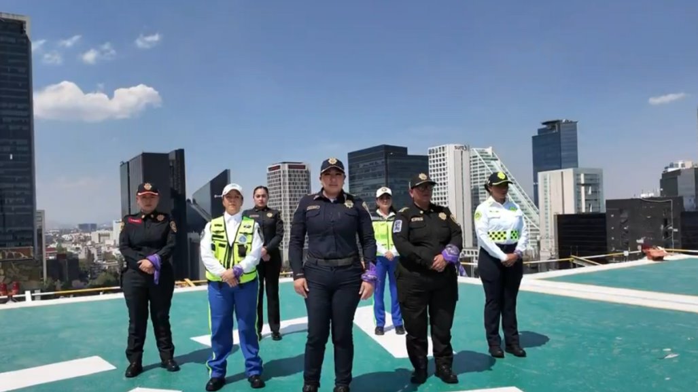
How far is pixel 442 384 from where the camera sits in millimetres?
3816

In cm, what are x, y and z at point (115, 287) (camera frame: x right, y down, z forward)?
(-459, 180, 862)

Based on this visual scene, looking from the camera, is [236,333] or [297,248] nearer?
[297,248]

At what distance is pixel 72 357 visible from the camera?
4.93 meters

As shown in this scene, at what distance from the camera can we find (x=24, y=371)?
4.46m

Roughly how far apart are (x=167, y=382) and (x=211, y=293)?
940 mm

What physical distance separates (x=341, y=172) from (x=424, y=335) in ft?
5.43

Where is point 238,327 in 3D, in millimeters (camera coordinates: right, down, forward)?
(-1010, 1209, 4027)

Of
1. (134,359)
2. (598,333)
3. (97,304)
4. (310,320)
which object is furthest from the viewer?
(97,304)

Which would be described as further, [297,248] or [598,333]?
[598,333]

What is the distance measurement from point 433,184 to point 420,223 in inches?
15.1

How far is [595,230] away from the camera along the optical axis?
79.3 metres

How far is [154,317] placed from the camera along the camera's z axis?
14.7 ft

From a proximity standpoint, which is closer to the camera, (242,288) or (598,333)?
(242,288)

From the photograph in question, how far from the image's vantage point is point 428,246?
12.8 feet

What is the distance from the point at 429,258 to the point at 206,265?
199cm

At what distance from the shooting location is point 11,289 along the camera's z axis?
28.9 feet

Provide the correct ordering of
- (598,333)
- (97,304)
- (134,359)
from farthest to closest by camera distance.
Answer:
(97,304), (598,333), (134,359)

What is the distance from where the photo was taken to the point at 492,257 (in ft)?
15.3

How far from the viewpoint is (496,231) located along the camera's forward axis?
4629mm

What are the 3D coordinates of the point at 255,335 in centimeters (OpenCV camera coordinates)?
(-87, 129, 405)

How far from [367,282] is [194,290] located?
675 cm

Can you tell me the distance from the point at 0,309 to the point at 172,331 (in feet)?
13.3
